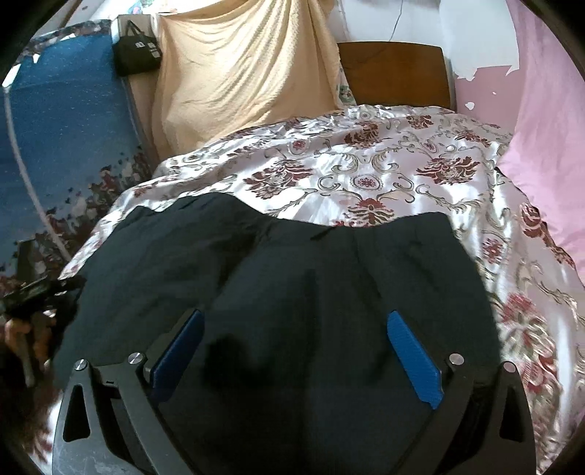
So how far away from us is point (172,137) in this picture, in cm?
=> approximately 104.0 cm
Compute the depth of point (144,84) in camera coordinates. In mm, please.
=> approximately 892 mm
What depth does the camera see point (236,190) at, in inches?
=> approximately 18.0 in
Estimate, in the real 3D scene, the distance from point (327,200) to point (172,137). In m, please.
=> approximately 1.144 m
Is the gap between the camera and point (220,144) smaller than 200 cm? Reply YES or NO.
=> YES
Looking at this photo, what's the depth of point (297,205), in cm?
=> approximately 36.0 cm
